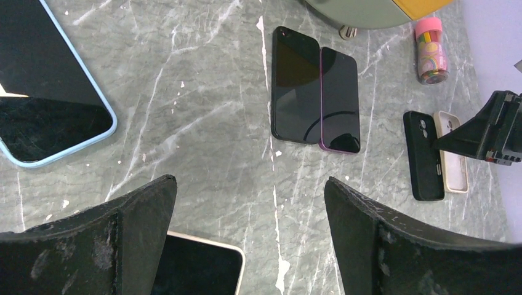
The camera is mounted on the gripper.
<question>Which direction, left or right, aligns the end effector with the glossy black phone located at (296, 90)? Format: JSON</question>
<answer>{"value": "right"}</answer>
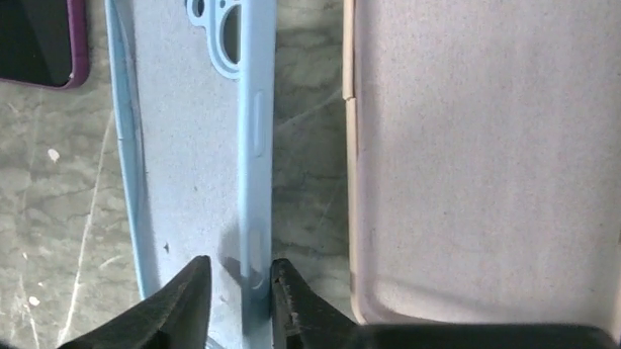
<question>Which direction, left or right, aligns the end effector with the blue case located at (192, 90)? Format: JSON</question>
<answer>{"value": "left"}</answer>
